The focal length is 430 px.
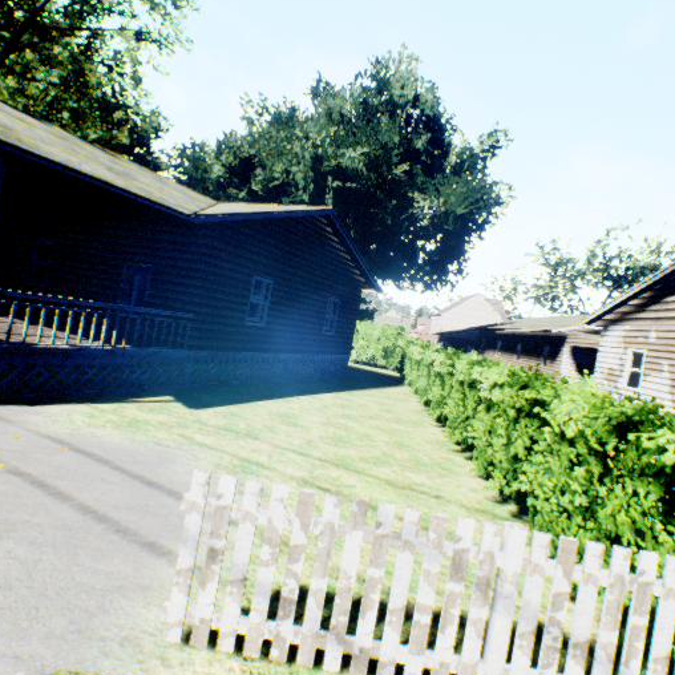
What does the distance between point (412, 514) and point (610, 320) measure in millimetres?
18693

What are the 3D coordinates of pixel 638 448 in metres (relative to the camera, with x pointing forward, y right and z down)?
(4.18, 3.03, 1.10)

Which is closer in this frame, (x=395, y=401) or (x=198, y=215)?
(x=198, y=215)

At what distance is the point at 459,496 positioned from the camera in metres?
7.27

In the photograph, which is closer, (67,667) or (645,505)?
(67,667)

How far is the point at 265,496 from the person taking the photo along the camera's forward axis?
19.8 feet

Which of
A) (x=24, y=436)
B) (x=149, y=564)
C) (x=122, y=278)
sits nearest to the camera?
(x=149, y=564)

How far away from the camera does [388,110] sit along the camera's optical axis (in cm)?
3901

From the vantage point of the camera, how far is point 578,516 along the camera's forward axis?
4819mm

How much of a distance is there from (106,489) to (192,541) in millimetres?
2957

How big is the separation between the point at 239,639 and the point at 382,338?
2521 centimetres

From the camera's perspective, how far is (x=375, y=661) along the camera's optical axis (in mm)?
3415

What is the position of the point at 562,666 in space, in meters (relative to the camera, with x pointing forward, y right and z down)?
(3.66, 1.92, 2.79)

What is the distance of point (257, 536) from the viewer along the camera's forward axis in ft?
16.3

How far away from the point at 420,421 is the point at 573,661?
9999 mm

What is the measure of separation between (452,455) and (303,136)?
31.6 m

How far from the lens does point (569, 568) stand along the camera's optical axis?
3066 mm

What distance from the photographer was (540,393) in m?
5.99

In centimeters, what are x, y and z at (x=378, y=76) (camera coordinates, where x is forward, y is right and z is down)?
(3913, 390, -2485)

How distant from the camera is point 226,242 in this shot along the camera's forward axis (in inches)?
485

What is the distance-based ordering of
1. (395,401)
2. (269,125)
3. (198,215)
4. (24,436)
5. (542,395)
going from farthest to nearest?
(269,125) > (395,401) > (198,215) > (24,436) > (542,395)

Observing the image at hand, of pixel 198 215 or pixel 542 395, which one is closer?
pixel 542 395

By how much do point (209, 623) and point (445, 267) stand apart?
4193 cm
